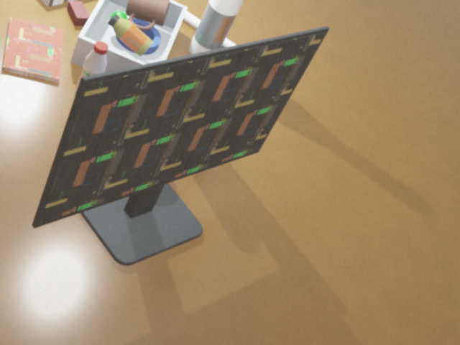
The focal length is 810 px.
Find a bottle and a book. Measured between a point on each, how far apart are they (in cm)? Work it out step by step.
Bottle: at (130, 34), depth: about 191.3 cm
Book: at (33, 50), depth: about 183.6 cm
Gap across the image: about 21.5 cm
Depth gap = 191.3 - 183.6 = 7.7 cm
Distance = sqrt(gap across the image^2 + depth gap^2) = sqrt(21.5^2 + 7.7^2) = 22.8 cm
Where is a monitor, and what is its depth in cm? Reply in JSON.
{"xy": [166, 138], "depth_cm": 143.0}
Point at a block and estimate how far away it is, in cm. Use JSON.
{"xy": [77, 13], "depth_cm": 196.9}
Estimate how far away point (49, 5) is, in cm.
198.6
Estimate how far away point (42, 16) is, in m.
1.95
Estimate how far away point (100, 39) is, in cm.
196.9
